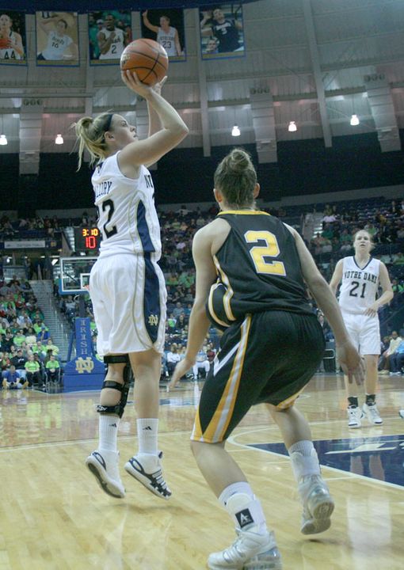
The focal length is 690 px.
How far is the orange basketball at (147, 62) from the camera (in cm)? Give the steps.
Edges: (120, 62), (168, 62)
Physical span ≈ 28.9 cm
Apparent span = 168 - 120 = 48 px
Distance from the camera = focal length * physical span / apparent span = 690 * 28.9 / 48 = 415.4 cm
